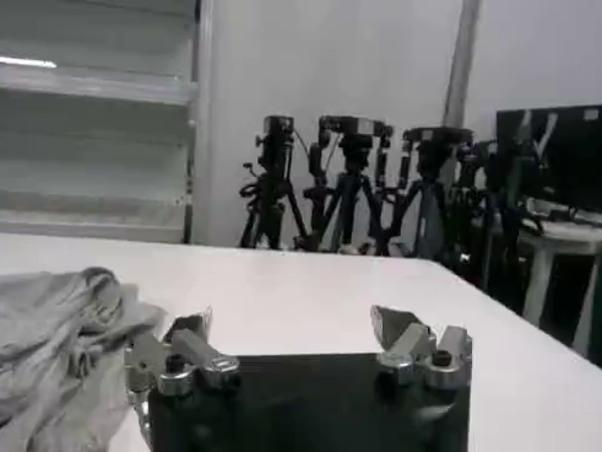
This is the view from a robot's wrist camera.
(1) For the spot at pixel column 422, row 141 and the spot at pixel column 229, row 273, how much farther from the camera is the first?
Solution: 76cm
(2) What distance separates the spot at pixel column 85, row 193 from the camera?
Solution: 136cm
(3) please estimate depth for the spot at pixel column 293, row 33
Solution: 161cm
